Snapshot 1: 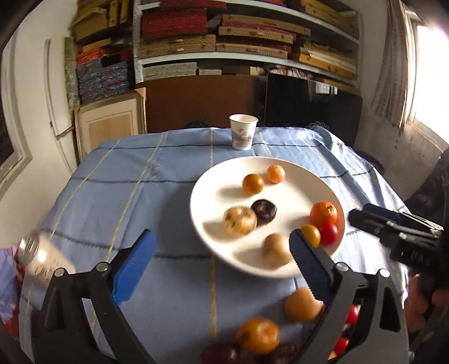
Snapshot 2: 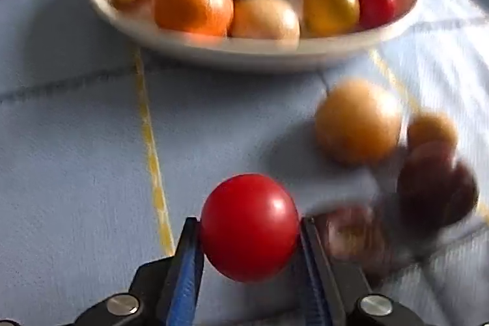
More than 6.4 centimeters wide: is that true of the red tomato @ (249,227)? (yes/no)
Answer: No
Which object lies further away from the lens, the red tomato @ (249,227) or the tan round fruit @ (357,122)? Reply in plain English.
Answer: From the camera's viewpoint, the farther of the red tomato @ (249,227) and the tan round fruit @ (357,122) is the tan round fruit.
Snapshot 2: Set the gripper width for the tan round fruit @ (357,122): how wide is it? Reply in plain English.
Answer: For the tan round fruit @ (357,122), the width is 4.5 centimeters.
